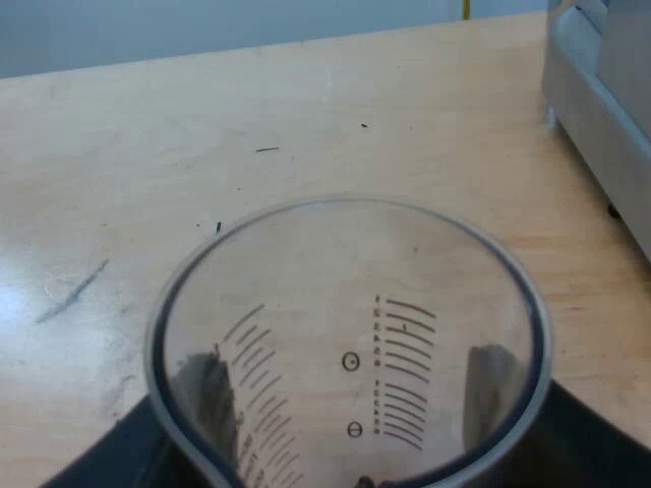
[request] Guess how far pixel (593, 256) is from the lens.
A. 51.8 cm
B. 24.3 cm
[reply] B
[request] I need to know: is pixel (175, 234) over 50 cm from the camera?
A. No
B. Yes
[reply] A
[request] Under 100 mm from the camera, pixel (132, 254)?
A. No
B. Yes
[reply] A
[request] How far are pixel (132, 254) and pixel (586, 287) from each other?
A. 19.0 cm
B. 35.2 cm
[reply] A
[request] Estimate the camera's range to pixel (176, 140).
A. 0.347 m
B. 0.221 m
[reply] A
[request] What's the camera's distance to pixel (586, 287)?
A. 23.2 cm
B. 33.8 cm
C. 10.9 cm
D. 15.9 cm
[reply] A
